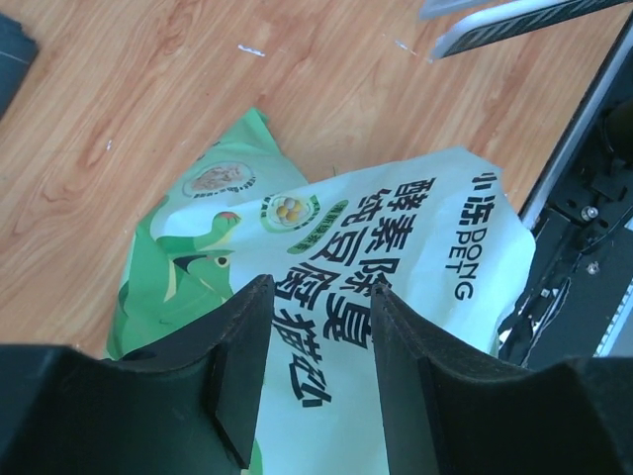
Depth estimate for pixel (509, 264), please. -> 0.141 metres
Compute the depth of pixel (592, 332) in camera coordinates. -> 0.350 metres
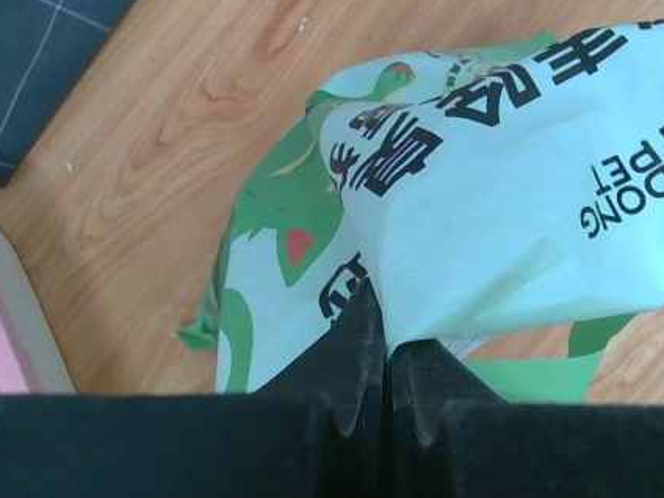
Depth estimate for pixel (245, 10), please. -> 0.369 metres
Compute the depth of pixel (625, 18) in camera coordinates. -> 0.339 metres
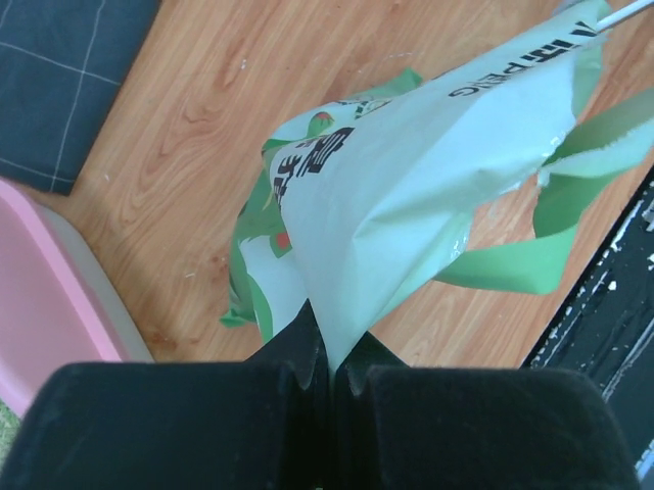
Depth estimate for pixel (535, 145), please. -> 0.081 metres
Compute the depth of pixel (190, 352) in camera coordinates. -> 0.366 metres
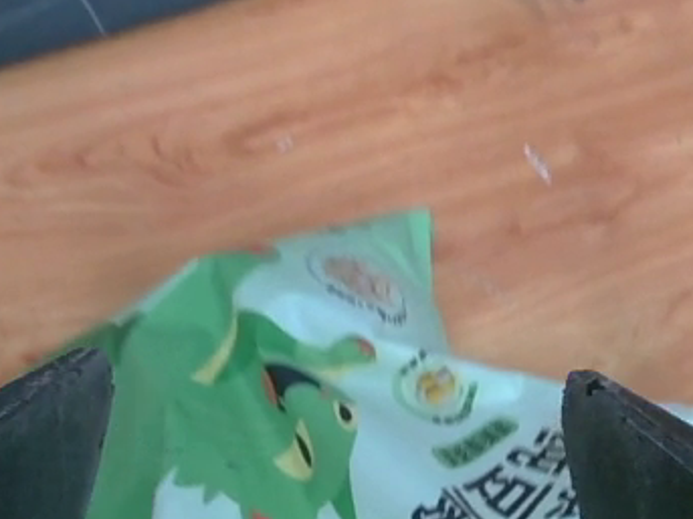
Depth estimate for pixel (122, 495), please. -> 0.299 metres
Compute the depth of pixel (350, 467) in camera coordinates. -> 0.274 metres
